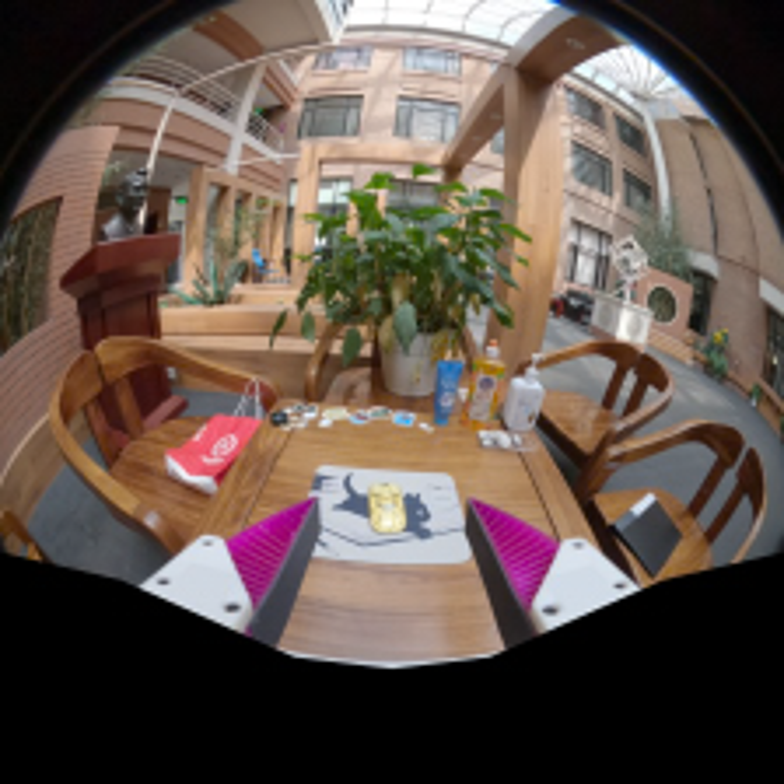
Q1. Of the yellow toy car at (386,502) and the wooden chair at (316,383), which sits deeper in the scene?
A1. wooden chair

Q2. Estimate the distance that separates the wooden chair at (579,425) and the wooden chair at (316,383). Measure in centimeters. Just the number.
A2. 107

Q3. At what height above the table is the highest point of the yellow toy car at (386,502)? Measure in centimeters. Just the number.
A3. 2

